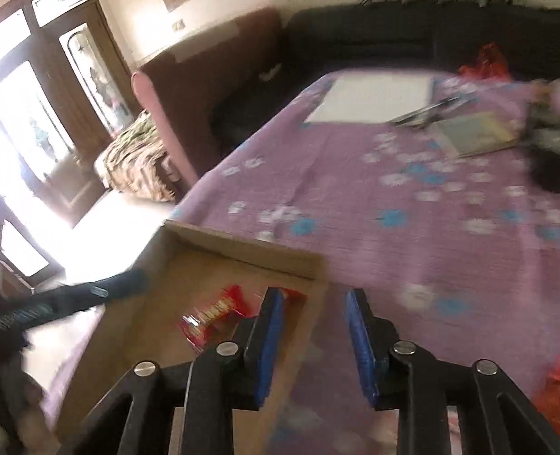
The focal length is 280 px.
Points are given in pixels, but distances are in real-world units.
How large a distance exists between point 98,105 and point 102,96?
10.1 centimetres

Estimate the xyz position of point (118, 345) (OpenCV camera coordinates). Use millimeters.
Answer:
(-181, 128, 251)

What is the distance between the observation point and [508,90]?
1.056ft

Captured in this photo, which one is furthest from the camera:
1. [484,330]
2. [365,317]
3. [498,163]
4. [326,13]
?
[326,13]

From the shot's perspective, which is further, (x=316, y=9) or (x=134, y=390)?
(x=316, y=9)

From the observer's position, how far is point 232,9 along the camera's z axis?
1.529 m

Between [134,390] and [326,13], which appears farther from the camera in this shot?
[326,13]

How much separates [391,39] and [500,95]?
3.190 ft

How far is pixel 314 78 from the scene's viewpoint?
135.5 centimetres

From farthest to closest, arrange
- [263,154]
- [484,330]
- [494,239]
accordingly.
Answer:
[263,154] → [494,239] → [484,330]

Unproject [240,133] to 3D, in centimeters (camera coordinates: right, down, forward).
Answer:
(-18.9, -42.9, 123.1)

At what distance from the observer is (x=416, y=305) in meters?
0.190

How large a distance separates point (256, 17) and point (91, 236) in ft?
6.934

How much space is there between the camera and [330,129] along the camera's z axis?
1.282ft

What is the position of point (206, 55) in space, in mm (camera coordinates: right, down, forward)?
(-374, -816, 1125)

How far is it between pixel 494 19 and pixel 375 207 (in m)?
1.257

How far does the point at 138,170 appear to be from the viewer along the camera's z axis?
5.472ft

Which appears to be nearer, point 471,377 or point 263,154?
point 471,377

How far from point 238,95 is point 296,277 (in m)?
1.296

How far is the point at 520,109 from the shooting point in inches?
11.18

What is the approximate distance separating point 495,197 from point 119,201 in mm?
2649

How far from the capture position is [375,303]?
0.205 m

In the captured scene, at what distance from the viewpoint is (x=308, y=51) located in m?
1.295
